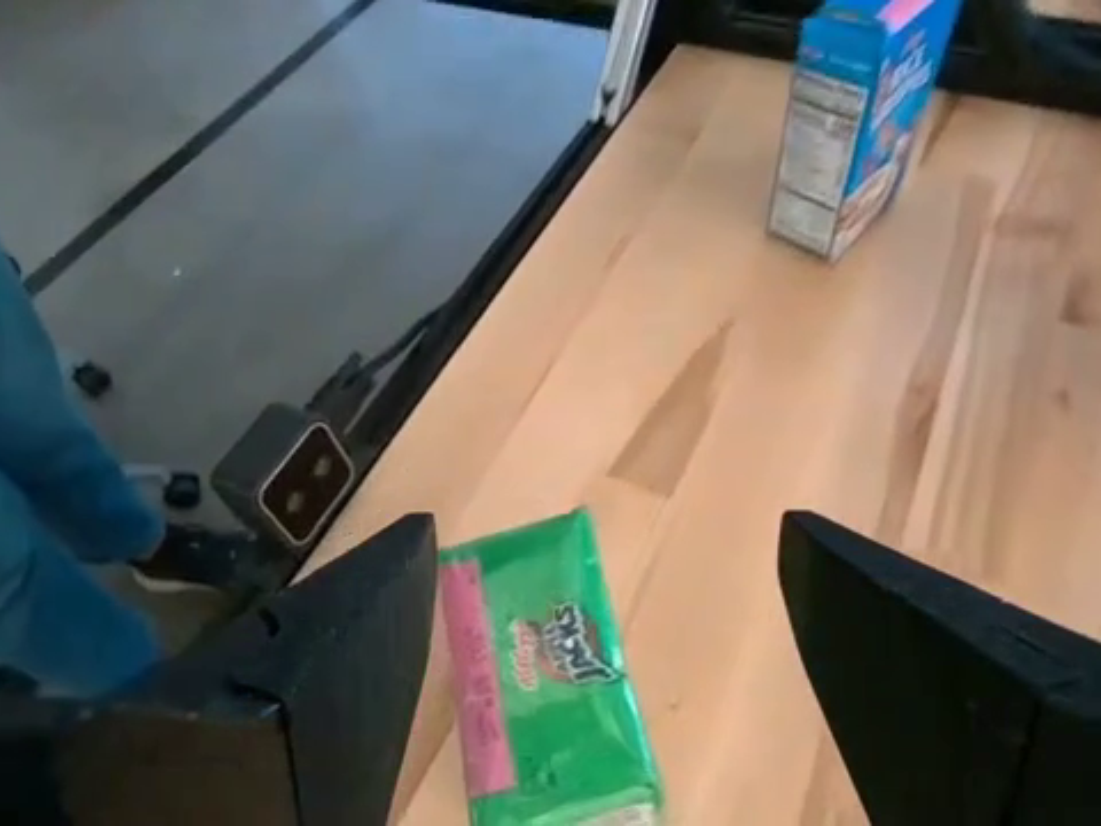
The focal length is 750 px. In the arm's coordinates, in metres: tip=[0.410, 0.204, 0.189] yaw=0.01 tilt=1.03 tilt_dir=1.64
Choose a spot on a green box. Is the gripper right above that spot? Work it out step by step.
Green box: at (544, 666)
Spot straight below the gripper: (622, 698)
Offset right in the image ≈ -0.017 m
Offset up in the image ≈ 0.007 m
Image right, in the arm's axes = (cos(yaw), sin(yaw)) = (cos(0.01), sin(0.01)) = (1.000, 0.010)
Image up, in the arm's axes = (-sin(yaw), cos(yaw)) = (-0.010, 1.000)
Move = offset right × image right + offset up × image up = -0.017 × (1.000, 0.010) + 0.007 × (-0.010, 1.000) = (-0.017, 0.007) m
Target = tip + move = (0.410, 0.204) + (-0.017, 0.007) = (0.393, 0.211) m
Length of the move = √((-0.017)² + 0.007²) = 0.018 m
Lined up (within 0.02 m)? 0.018 < 0.02, so yes
